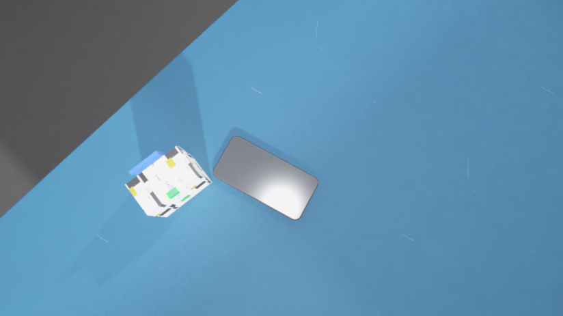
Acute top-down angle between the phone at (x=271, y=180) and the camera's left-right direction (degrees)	29 deg
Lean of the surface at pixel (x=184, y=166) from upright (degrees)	90 deg
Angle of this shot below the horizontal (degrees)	81 deg
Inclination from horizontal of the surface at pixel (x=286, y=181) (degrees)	0 deg
